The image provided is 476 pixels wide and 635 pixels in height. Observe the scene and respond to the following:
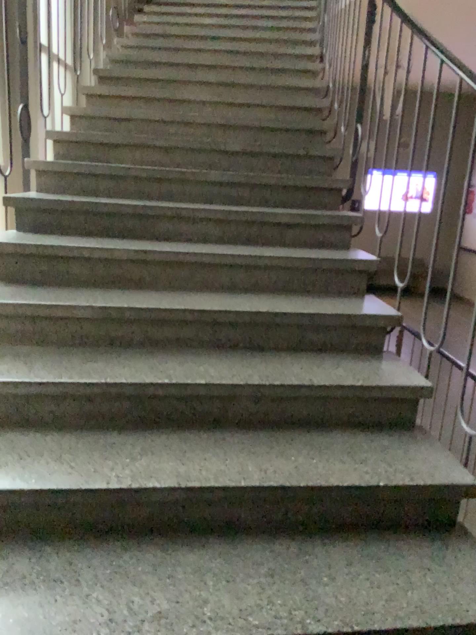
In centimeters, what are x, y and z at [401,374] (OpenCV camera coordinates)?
(55, 21, 174)

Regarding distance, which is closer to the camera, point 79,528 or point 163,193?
point 79,528

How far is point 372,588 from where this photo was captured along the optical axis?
122cm

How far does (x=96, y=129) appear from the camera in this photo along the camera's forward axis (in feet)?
9.95

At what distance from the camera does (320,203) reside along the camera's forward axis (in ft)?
8.73

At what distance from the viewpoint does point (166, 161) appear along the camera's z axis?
2.78m

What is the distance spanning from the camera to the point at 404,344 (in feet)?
6.54

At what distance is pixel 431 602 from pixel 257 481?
0.48m

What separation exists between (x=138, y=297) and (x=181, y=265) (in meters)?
0.33

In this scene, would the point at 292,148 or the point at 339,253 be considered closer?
the point at 339,253

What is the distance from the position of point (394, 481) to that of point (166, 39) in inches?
156

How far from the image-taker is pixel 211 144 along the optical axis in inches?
116

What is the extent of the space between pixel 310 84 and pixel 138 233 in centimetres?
208

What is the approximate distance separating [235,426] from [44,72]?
2.22 metres

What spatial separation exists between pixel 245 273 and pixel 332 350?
0.49m

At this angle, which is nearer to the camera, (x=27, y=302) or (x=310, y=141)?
(x=27, y=302)

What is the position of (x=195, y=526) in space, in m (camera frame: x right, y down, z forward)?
(-0.11, 0.57, 1.38)

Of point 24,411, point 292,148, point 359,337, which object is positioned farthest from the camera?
point 292,148

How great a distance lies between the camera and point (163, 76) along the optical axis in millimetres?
3654

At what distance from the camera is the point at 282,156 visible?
287 centimetres

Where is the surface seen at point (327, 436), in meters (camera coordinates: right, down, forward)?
(0.29, 0.40, 1.65)

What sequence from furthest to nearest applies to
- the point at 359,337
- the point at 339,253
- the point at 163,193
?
the point at 163,193
the point at 339,253
the point at 359,337

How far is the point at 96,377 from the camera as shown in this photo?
62.2 inches
